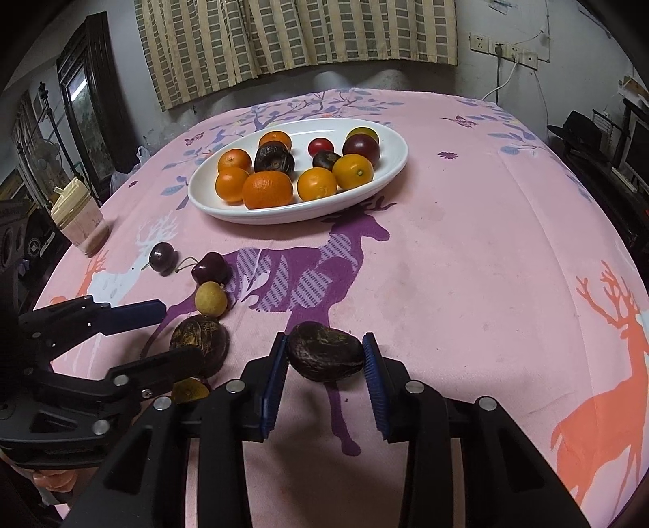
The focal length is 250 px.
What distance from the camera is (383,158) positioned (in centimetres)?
26.0

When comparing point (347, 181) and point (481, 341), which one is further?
point (347, 181)

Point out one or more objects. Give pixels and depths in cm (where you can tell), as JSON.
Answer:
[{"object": "white plate", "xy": [389, 171]}, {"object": "dark wrinkled fruit", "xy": [325, 356], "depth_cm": 10.1}, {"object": "tablecloth", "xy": [466, 252], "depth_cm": 16.6}]

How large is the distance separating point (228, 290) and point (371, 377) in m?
0.13

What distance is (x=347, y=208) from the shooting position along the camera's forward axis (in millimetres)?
220

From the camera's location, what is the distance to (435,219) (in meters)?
0.19

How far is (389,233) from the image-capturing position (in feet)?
0.63

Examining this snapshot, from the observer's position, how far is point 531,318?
0.402ft

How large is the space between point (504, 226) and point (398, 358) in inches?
6.01

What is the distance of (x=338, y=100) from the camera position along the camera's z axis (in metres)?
0.47

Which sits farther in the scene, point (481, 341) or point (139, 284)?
point (139, 284)

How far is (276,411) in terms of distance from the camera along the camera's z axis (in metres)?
0.08

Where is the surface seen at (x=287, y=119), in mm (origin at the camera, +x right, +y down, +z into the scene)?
(-76, -314, 424)

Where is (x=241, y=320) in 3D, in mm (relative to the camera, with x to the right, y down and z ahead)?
(-58, 30, 164)

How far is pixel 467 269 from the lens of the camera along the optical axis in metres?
0.16

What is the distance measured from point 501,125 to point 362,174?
1.256ft

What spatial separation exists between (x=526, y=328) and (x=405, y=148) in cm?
20.1

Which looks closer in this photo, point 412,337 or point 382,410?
point 382,410
